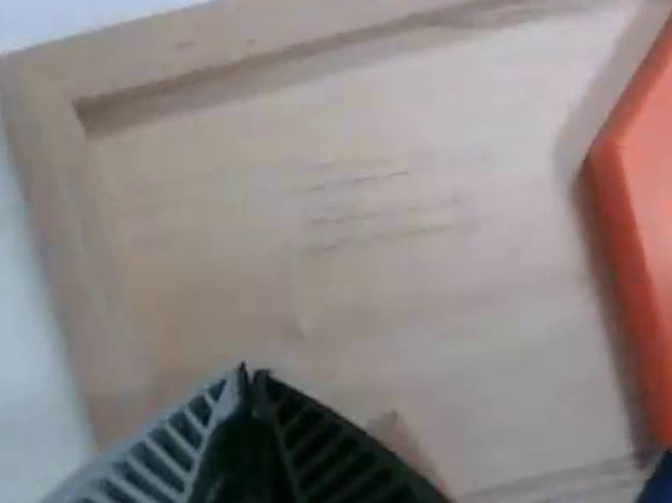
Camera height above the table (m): 0.128
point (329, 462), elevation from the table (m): 0.027
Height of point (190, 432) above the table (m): 0.019
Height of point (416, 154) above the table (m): 0.000
